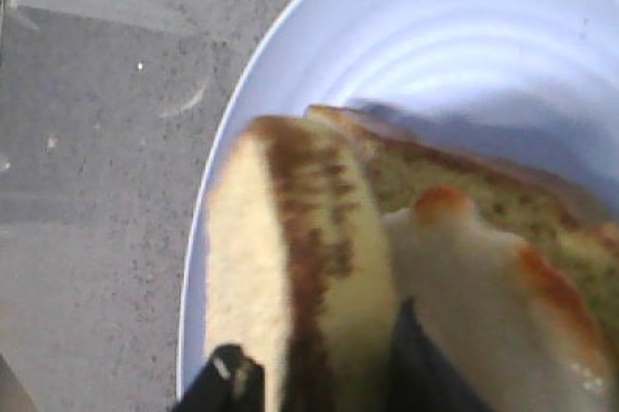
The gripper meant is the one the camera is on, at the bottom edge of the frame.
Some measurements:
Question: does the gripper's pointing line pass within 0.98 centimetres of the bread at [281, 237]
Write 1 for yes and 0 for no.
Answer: 0

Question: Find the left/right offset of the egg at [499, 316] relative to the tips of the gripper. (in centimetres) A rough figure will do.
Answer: Right by 3 centimetres

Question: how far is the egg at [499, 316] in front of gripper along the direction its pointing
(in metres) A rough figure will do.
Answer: 0.02 metres

